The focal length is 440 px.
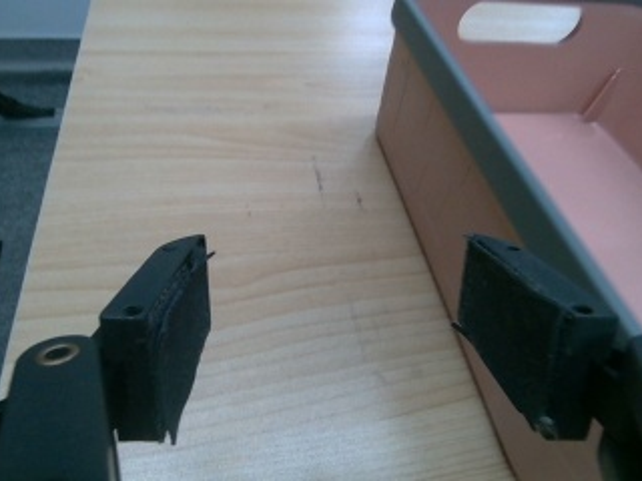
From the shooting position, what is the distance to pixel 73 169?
0.236m

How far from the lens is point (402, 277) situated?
0.721ft

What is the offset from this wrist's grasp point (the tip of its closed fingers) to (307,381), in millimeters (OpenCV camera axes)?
(-7, 51, 65)

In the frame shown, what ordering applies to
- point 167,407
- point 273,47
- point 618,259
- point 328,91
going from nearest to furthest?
point 167,407, point 618,259, point 328,91, point 273,47

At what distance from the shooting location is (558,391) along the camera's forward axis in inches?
2.95

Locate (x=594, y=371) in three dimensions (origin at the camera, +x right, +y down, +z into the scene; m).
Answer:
(0.044, 0.021, 0.073)

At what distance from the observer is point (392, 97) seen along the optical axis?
25.1 cm

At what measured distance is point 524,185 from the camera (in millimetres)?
140

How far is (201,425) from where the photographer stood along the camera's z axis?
0.531 feet

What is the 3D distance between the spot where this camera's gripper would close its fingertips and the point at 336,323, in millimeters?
90

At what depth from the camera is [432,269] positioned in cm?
22.3

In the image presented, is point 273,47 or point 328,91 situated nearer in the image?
point 328,91

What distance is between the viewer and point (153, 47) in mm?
324

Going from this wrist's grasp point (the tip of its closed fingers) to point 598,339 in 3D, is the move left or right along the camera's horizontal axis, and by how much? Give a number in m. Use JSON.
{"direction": "right", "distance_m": 0.042}

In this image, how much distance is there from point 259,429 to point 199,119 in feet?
0.641

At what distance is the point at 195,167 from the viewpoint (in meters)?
0.248

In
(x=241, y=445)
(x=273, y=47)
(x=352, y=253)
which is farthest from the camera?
(x=273, y=47)

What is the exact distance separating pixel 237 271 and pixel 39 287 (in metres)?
0.090

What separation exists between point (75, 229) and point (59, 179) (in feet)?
0.134

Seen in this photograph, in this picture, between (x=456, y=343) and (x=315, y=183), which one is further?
(x=315, y=183)

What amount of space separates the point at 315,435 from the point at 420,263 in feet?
0.336

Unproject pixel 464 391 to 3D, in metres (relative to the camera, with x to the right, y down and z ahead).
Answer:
(0.060, 0.064, 0.187)

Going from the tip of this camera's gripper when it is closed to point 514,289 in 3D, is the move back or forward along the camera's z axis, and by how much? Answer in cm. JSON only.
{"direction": "back", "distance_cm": 2.9}

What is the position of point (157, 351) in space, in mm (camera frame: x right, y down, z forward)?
(-26, 18, 68)

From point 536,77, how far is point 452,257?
0.597ft

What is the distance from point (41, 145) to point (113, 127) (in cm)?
93.7

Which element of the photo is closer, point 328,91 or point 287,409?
point 287,409
